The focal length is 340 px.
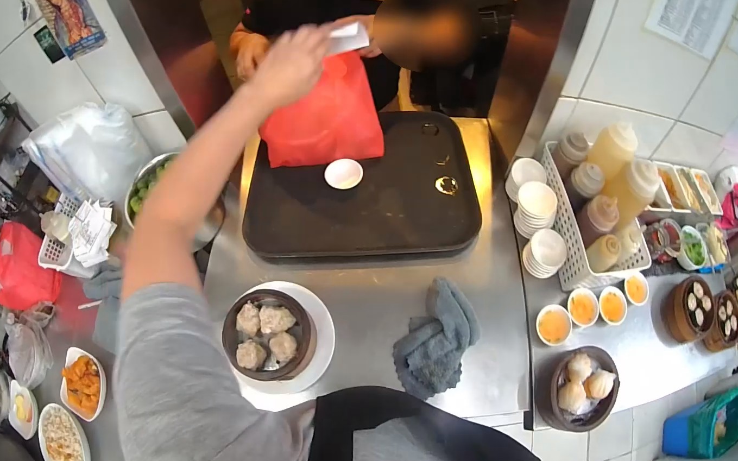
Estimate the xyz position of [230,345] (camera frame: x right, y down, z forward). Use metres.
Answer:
(-0.210, 0.178, 0.459)

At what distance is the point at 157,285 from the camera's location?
0.205 metres

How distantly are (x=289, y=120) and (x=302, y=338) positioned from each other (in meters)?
0.381

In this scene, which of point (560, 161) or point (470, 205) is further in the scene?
point (470, 205)

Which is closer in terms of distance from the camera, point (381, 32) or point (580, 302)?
point (580, 302)

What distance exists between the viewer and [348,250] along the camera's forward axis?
1.947 ft

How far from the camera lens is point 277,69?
374mm

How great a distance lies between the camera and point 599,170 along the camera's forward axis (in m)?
0.463

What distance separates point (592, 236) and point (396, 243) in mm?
348

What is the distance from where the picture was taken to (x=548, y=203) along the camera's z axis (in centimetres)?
53.2

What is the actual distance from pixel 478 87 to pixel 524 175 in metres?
1.383

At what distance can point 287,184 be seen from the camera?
660mm

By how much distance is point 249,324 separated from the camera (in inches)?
18.53

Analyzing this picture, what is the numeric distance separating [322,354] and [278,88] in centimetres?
39.9

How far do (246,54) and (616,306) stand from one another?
0.882 metres

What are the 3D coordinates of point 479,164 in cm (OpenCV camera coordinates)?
(23.3, -13.9, 66.8)

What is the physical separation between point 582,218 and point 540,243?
0.089 metres

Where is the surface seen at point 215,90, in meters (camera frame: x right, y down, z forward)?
(-0.357, -0.331, 0.677)

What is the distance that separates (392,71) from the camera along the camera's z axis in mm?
917

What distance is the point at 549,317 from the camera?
20.02 inches
